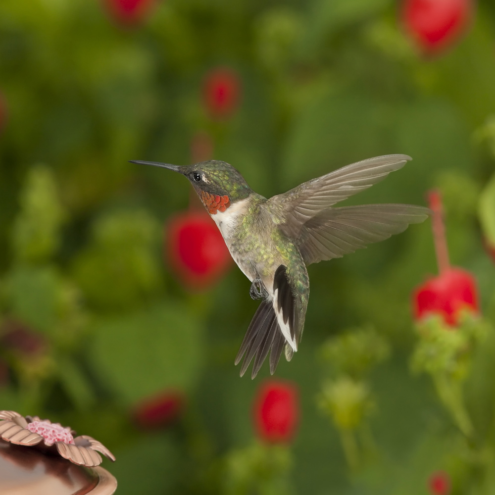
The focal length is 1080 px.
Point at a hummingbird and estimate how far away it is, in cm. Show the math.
Position in the image: (292, 238)
Edges: (235, 360), (403, 154)
Apparent span = √((403 − 235)² + (360 − 154)²) = 266 px
Actual span ≈ 6.7 cm
Depth = focal length × actual span ÷ apparent span = 1080 × 6.7 ÷ 266 = 27.2 cm
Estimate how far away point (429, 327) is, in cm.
42.7
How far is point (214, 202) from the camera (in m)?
0.257
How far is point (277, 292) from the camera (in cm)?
25.7
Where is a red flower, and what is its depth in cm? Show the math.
Position in the image: (447, 280)
Edges: (436, 191), (448, 324)
Apparent span = √((448 − 436)² + (324 − 191)²) = 134 px
Actual span ≈ 5.4 cm
Depth = focal length × actual span ÷ apparent span = 1080 × 5.4 ÷ 134 = 43.5 cm
